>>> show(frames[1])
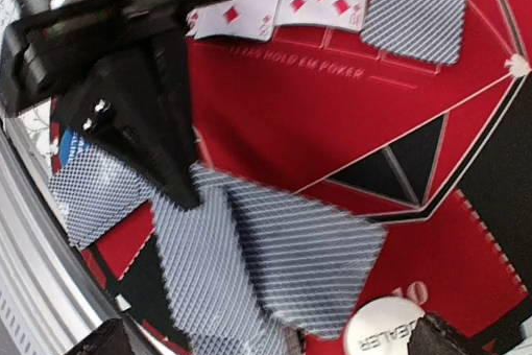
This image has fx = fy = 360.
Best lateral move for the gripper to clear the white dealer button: left.
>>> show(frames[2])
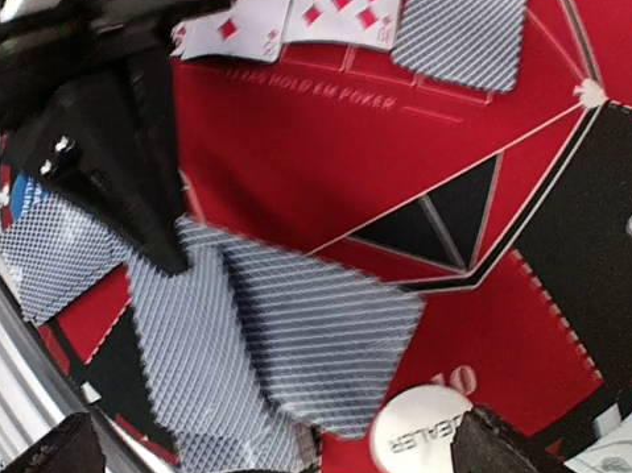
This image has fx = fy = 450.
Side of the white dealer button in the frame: right.
